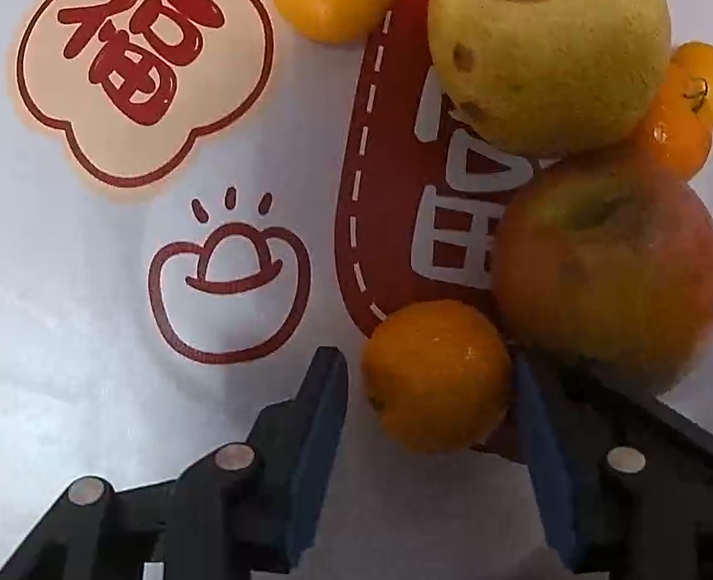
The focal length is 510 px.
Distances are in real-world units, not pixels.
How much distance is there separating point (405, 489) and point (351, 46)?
13.8cm

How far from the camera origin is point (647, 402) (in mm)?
92

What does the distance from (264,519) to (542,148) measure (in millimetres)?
104

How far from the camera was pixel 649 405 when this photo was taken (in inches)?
3.59

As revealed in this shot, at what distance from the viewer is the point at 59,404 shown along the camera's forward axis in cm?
12.8

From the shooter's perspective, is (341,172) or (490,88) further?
(341,172)

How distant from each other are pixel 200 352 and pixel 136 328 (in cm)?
1.9

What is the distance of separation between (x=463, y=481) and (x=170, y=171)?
13.1 centimetres

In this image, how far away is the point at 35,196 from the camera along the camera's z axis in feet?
0.404

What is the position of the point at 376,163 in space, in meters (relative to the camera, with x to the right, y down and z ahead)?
(0.006, -0.037, 0.146)

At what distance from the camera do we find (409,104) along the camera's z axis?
14.7cm

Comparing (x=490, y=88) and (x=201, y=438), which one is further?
(x=201, y=438)

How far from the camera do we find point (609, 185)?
0.111m

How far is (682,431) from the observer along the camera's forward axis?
8.5cm

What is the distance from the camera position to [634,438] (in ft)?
0.294

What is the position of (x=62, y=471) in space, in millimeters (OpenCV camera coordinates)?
(-90, 56, 129)

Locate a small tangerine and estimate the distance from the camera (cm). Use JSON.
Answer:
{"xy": [436, 373], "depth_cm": 11.4}
